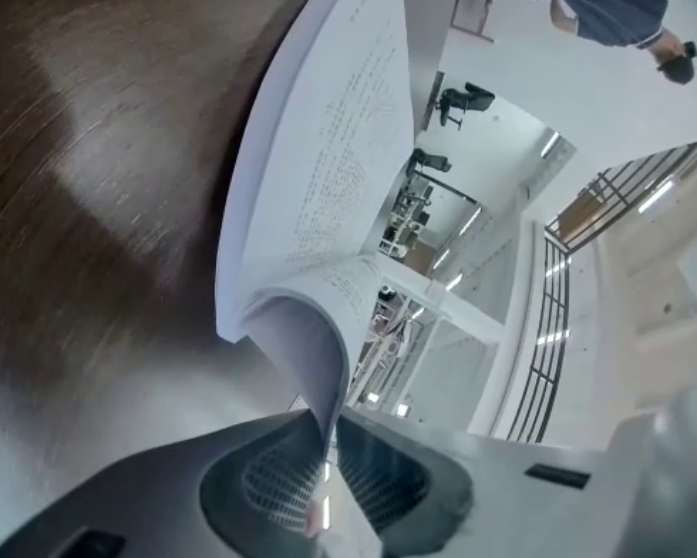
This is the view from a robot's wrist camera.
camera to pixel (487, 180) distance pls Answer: About 4.08 m.
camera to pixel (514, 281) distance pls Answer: About 2.65 m.
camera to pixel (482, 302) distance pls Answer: About 3.47 m.
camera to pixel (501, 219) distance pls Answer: About 4.36 m.
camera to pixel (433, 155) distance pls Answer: About 3.88 m.
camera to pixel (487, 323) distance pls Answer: About 2.32 m.
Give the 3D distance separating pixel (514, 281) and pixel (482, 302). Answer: I'd say 0.91 m.
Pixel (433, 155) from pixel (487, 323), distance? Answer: roughly 3.30 m
